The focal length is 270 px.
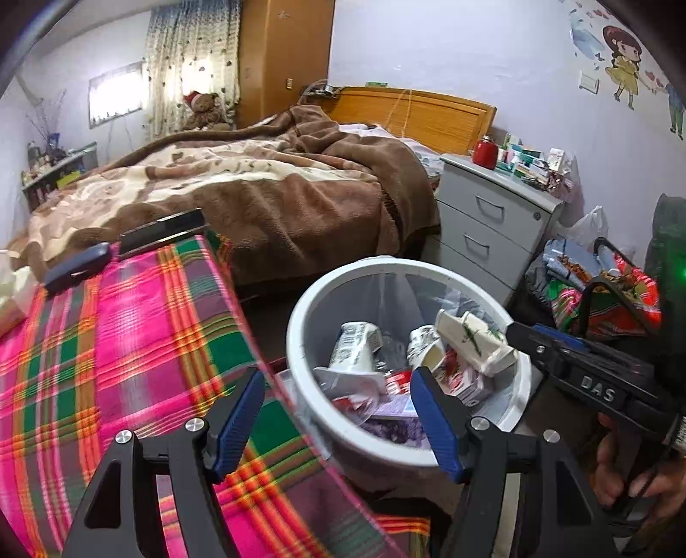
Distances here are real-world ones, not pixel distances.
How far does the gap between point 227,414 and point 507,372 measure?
0.849 ft

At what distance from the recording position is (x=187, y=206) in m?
0.520

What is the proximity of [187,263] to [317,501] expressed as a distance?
298 millimetres

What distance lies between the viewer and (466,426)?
6.9 centimetres

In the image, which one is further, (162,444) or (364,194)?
(364,194)

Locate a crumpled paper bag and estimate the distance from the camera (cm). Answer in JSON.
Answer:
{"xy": [472, 339], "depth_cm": 23.1}

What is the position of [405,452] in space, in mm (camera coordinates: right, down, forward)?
(42, 113, 145)

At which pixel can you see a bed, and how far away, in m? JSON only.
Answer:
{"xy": [256, 192], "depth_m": 0.617}

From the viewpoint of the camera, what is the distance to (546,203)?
0.547m

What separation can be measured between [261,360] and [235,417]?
13.9 cm

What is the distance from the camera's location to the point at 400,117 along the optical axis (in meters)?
1.219

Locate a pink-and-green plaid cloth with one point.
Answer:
[105,344]

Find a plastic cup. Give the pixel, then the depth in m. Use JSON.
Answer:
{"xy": [355, 348], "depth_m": 0.227}

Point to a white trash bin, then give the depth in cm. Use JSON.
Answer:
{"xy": [299, 309], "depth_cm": 24.5}

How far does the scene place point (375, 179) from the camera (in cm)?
77.5

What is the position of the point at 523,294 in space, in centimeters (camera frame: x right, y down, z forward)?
(40.1, 2.7, 49.3)

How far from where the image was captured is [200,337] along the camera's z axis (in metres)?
0.214

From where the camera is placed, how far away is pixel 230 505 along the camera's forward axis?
4.26 inches

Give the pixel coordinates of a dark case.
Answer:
(77, 266)

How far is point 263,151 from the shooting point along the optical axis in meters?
1.003

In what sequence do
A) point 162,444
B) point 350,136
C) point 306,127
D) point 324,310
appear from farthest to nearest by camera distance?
point 306,127 → point 350,136 → point 324,310 → point 162,444

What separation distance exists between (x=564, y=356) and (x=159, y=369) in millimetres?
295

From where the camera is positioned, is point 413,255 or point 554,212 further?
point 413,255
